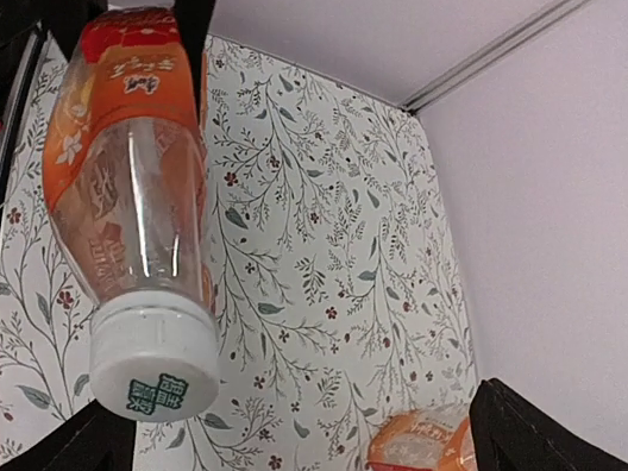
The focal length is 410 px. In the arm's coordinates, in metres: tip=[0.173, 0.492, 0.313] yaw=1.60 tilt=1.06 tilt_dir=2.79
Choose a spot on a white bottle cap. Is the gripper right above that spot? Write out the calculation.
White bottle cap: at (155, 369)
Spot straight below the gripper: (121, 399)
Error right in the picture ≈ -0.041 m (measured parallel to the ground, though from here the point appears right of the landing spot)
Error up in the picture ≈ 0.007 m
Picture right, in the arm's axes = (cos(yaw), sin(yaw)) = (cos(1.60), sin(1.60)) = (-0.029, 1.000)
Picture up, in the arm's axes = (-sin(yaw), cos(yaw)) = (-1.000, -0.029)
Move = error right × picture right + error up × picture up = -0.041 × (-0.029, 1.000) + 0.007 × (-1.000, -0.029) = (-0.006, -0.041) m
Goal = tip + move = (0.173, 0.492) + (-0.006, -0.041) = (0.167, 0.451) m
Length of the move = √((-0.006)² + (-0.041)²) = 0.041 m
Lined up (within 0.02 m)? 0.041 ≥ 0.02, so no
